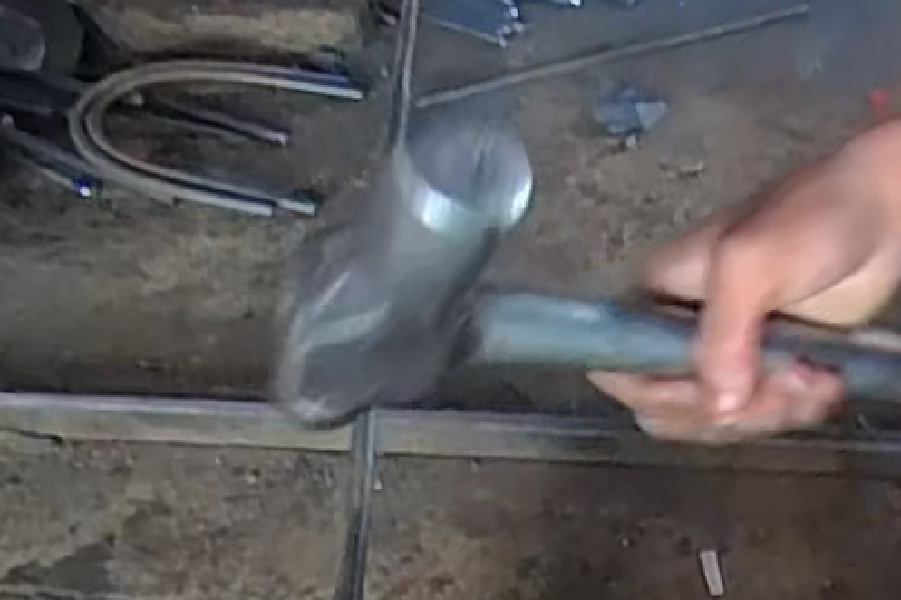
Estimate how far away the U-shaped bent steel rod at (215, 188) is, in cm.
111.1
